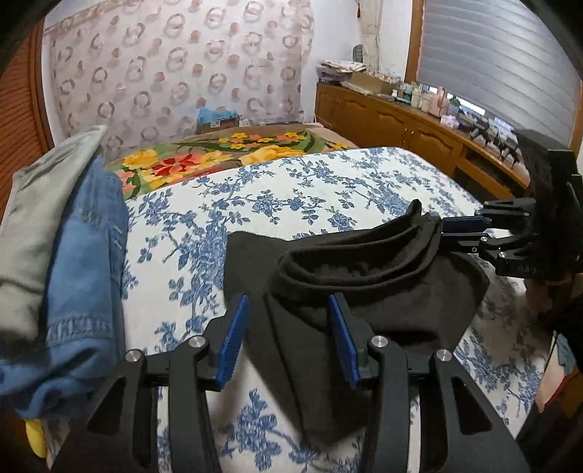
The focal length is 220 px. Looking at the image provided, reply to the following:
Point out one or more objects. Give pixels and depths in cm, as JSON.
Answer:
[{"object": "black pants", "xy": [364, 287], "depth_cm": 13.5}, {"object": "bed", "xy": [321, 189], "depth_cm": 27.2}]

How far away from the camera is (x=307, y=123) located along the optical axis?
2.028 meters

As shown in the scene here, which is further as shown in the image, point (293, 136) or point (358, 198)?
point (293, 136)

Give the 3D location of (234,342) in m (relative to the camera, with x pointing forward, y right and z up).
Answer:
(0.085, -0.023, -0.042)

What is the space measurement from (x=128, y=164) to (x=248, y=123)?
1.216 meters

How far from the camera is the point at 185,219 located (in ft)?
0.722

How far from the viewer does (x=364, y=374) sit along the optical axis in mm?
63

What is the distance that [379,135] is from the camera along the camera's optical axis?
1423 mm

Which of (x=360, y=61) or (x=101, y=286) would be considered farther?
(x=360, y=61)

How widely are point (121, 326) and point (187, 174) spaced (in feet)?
2.698

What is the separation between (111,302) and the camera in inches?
4.27

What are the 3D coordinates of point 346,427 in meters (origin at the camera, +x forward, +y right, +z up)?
(0.092, 0.032, -0.106)

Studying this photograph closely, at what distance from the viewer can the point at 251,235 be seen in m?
0.182

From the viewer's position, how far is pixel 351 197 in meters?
0.266

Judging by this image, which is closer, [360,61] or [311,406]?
[311,406]

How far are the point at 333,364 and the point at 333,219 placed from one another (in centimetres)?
15.3

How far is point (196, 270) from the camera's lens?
7.01 inches

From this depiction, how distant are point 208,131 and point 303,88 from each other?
39.04 inches
